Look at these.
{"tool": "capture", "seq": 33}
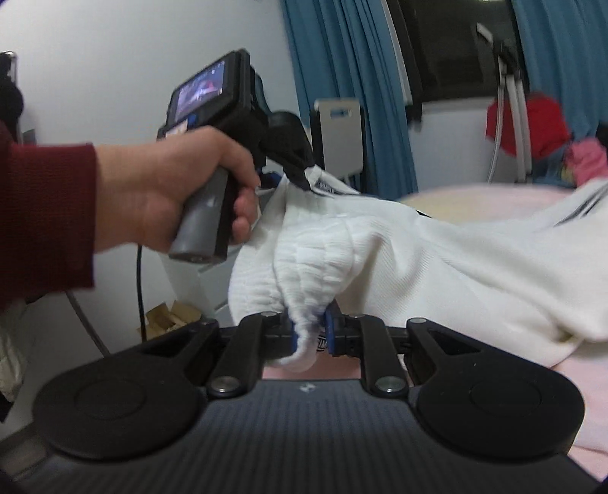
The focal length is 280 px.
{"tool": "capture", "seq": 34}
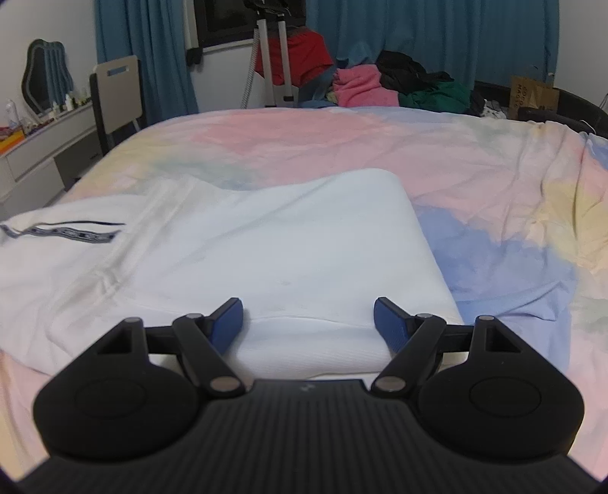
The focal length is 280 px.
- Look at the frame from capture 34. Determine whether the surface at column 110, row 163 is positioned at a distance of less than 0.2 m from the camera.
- no
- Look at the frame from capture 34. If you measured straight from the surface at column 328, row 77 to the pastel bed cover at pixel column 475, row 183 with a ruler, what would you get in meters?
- It comes to 1.24 m.
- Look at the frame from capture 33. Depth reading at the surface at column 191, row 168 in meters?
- The surface at column 191, row 168 sits about 0.17 m away.
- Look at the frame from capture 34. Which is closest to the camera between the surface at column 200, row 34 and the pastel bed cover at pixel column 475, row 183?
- The pastel bed cover at pixel column 475, row 183 is in front.
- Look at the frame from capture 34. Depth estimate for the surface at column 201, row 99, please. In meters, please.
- Around 1.69 m.
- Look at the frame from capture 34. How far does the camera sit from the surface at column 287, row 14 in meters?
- 1.05 m, roughly.
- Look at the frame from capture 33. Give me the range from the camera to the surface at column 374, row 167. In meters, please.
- It's about 1.78 m away.
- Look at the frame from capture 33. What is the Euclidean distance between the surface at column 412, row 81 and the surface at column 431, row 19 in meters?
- I get 0.49 m.
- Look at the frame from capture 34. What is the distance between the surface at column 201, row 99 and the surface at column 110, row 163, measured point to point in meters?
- They're about 1.45 m apart.
